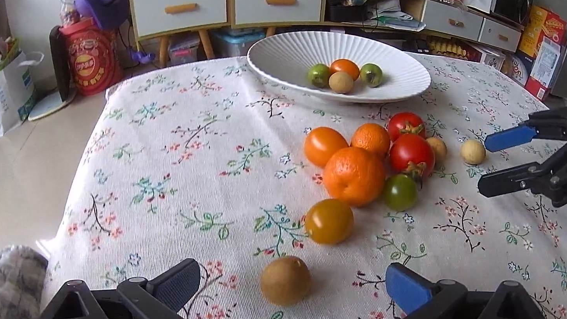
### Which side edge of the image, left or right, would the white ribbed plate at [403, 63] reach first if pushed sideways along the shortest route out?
Right

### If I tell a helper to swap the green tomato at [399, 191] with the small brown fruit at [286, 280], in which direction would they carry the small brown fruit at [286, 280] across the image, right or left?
Right

